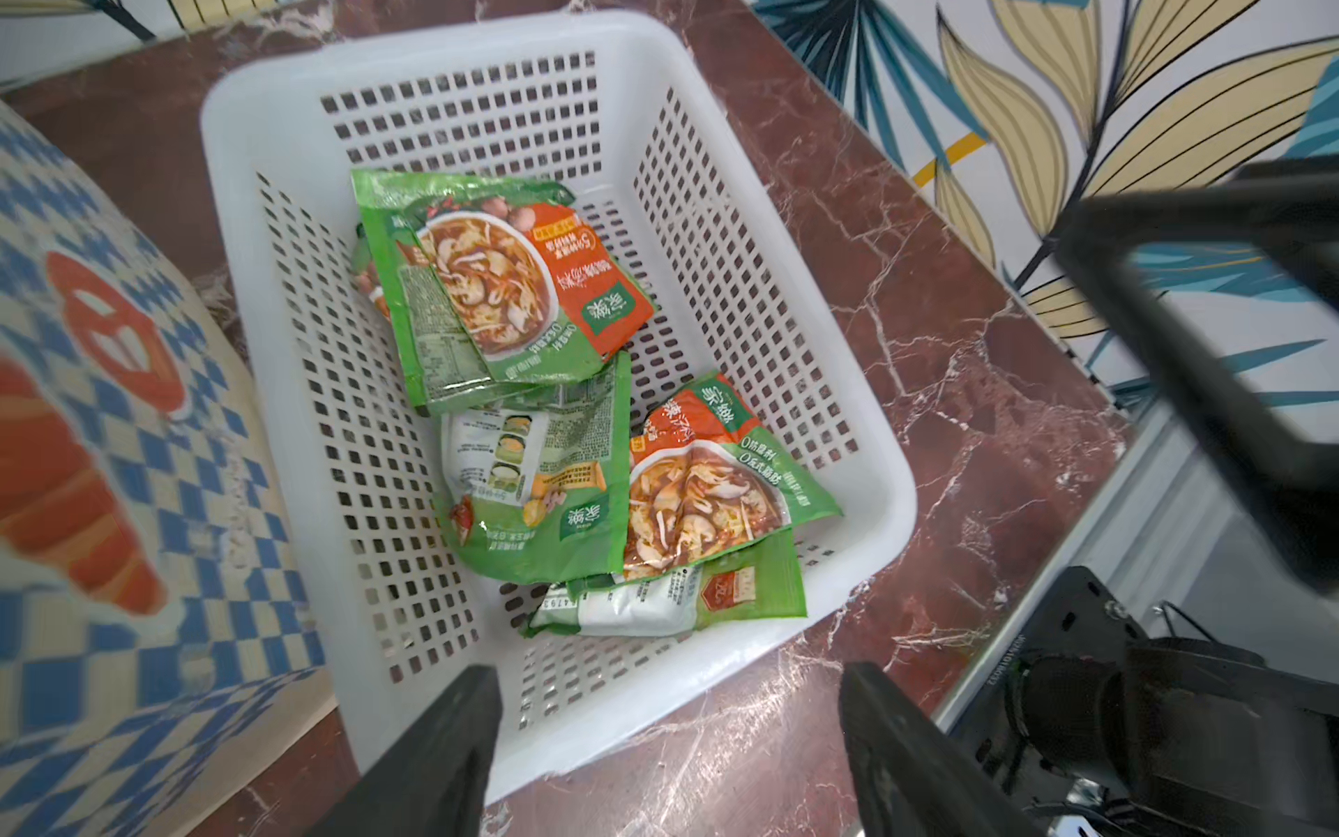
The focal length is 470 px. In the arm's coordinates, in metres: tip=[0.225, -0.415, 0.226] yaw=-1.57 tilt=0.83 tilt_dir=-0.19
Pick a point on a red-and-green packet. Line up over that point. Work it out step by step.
Red-and-green packet: at (711, 477)
Where the gripper would land: (607, 631)
Error right in the picture ≈ 0.059 m
Error up in the picture ≈ 0.077 m
Picture right, in the arm's axes = (cos(yaw), sin(yaw)) = (cos(-1.57), sin(-1.57)) = (0.001, -1.000)
Picture up, in the arm's axes = (-sin(yaw), cos(yaw)) = (1.000, 0.001)
Move = error right × picture right + error up × picture up = 0.059 × (0.001, -1.000) + 0.077 × (1.000, 0.001) = (0.077, -0.059) m
Goal = tip + move = (0.225, -0.415) + (0.077, -0.059) = (0.302, -0.474) m
Distance to move = √(0.077² + (-0.059)²) = 0.097 m
Already lined up (within 0.02 m)? 0.097 ≥ 0.02, so no
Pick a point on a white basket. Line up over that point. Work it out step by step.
White basket: at (450, 43)
Where the gripper would land: (607, 631)
Error right in the picture ≈ -0.107 m
Error up in the picture ≈ 0.298 m
Picture right, in the arm's axes = (cos(yaw), sin(yaw)) = (cos(-1.57), sin(-1.57)) = (0.001, -1.000)
Picture up, in the arm's axes = (-sin(yaw), cos(yaw)) = (1.000, 0.001)
Move = error right × picture right + error up × picture up = -0.107 × (0.001, -1.000) + 0.298 × (1.000, 0.001) = (0.298, 0.107) m
Goal = tip + move = (0.225, -0.415) + (0.298, 0.107) = (0.523, -0.308) m
Distance to move = √(0.298² + 0.107²) = 0.317 m
Already lined up (within 0.02 m)? 0.317 ≥ 0.02, so no
